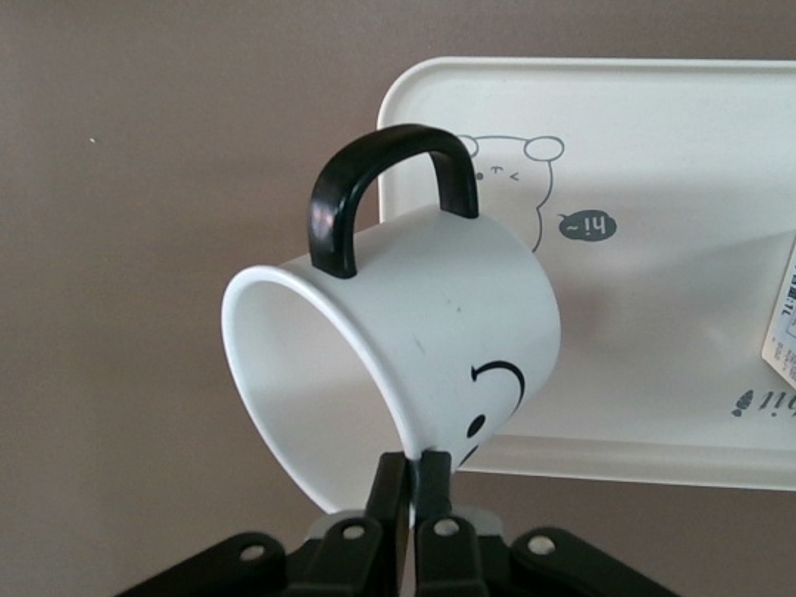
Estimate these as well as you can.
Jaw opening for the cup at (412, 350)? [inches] I'd estimate 4 inches.
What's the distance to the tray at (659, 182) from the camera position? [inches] Depth: 11 inches.
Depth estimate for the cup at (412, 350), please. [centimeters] Maybe 14 centimeters.
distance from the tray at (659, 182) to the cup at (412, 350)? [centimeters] I get 18 centimeters.
